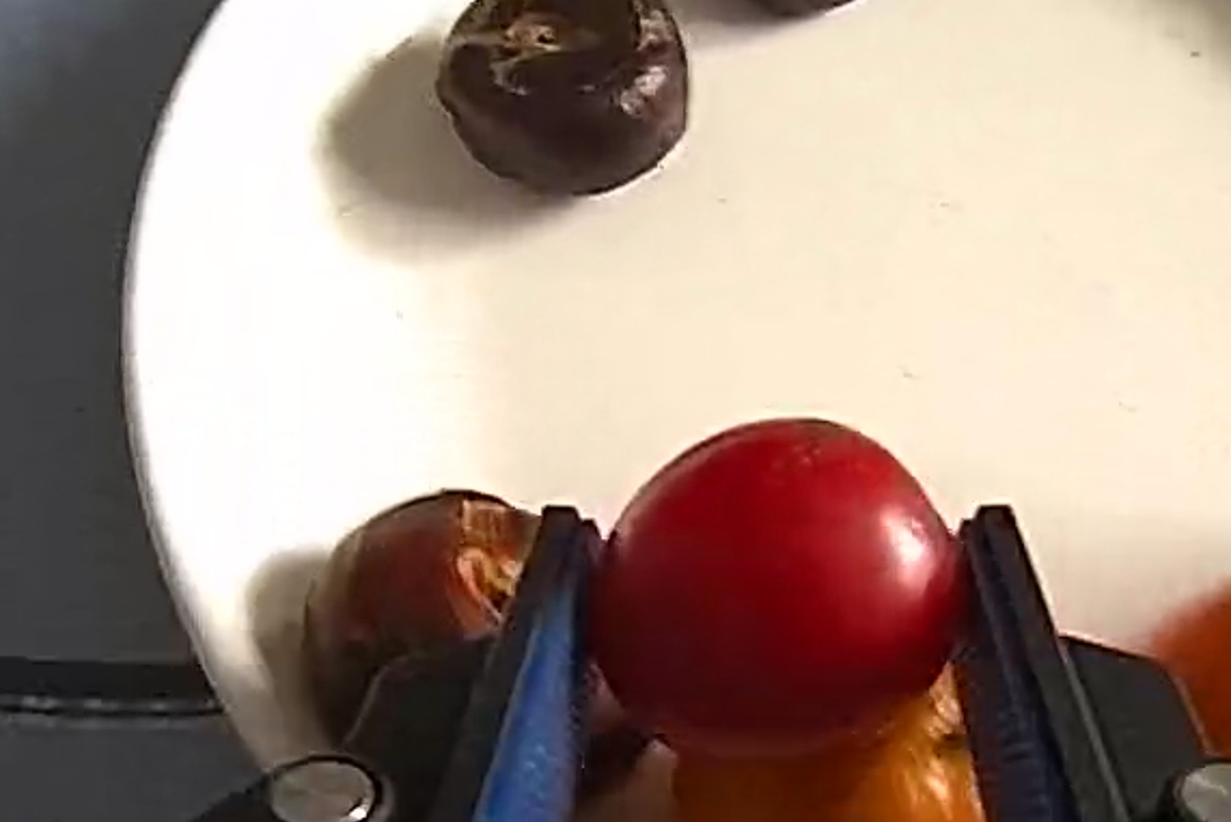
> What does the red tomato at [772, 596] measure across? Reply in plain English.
Best guess: 1.2 in.
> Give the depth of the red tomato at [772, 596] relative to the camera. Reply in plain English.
Estimated at 4.2 in.
